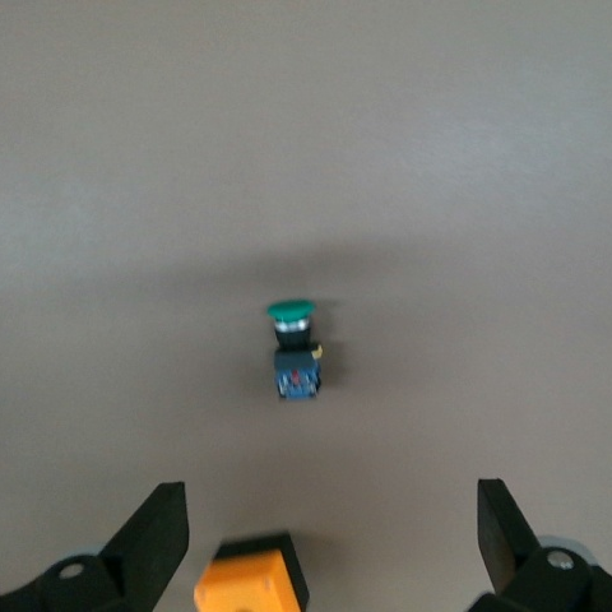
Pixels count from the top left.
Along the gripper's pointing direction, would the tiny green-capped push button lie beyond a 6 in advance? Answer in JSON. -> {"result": true}
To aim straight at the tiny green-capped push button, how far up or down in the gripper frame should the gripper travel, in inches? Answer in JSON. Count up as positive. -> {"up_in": 1.1}
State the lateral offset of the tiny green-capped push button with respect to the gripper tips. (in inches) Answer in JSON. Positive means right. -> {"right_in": -1.9}
